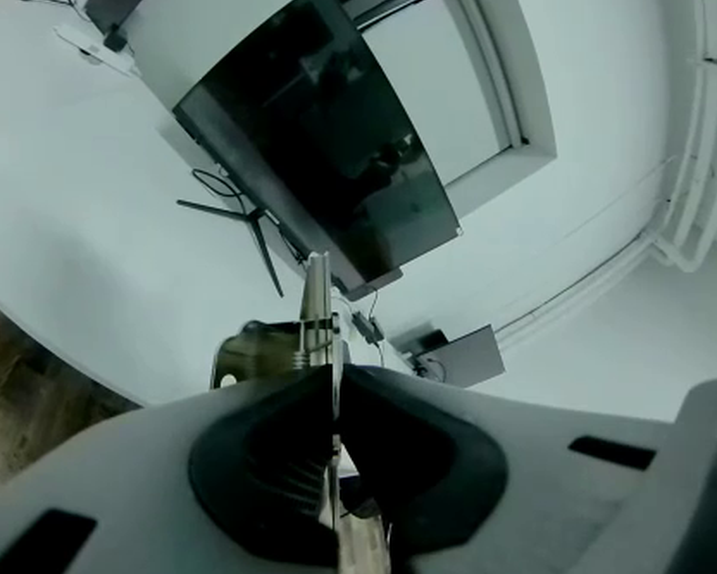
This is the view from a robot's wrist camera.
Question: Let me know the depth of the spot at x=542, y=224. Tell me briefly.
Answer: Roughly 106.1 cm from the viewpoint.

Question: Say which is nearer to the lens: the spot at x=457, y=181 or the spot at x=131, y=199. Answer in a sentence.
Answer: The nearer one is the spot at x=131, y=199.

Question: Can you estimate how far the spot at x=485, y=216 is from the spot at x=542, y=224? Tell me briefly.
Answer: Around 36.9 cm, point to point.

